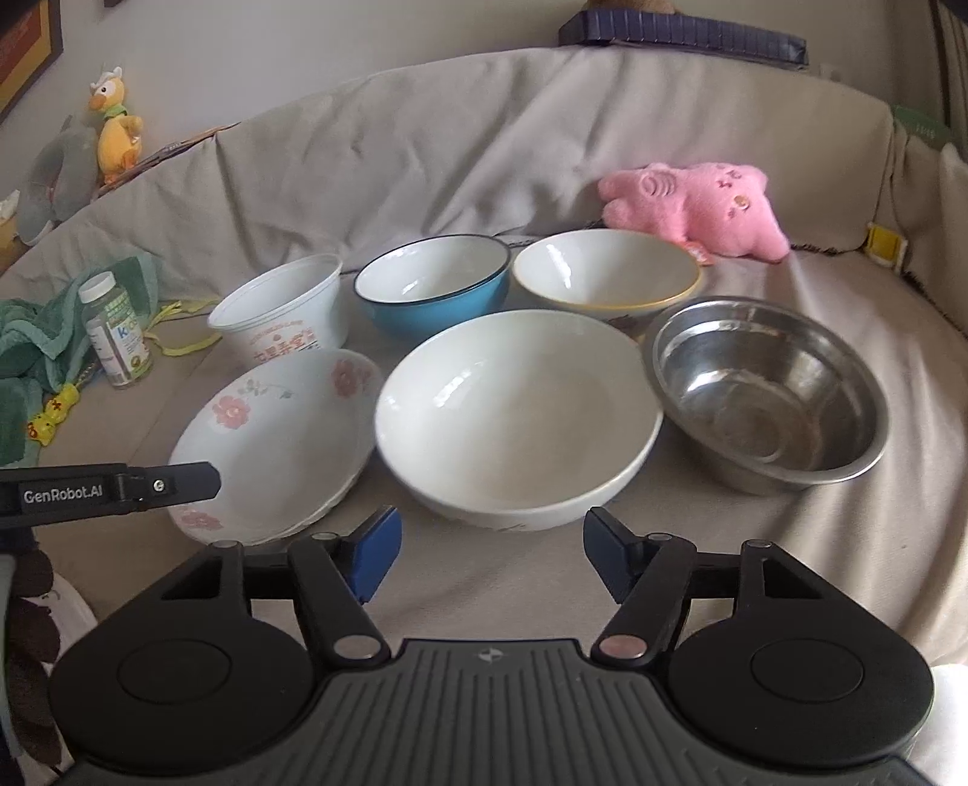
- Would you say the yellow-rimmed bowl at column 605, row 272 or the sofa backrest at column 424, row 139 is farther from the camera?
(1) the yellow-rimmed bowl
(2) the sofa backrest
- (2) the sofa backrest
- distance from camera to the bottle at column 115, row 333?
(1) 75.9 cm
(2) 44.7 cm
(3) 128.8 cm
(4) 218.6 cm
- (2) 44.7 cm
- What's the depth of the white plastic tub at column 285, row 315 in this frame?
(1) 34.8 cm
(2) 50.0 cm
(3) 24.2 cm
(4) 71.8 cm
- (1) 34.8 cm
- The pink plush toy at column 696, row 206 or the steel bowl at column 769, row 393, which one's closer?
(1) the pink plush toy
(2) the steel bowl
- (2) the steel bowl
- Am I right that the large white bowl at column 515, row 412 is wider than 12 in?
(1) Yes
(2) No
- (2) No
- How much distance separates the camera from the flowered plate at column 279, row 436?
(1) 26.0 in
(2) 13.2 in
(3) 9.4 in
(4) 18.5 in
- (2) 13.2 in
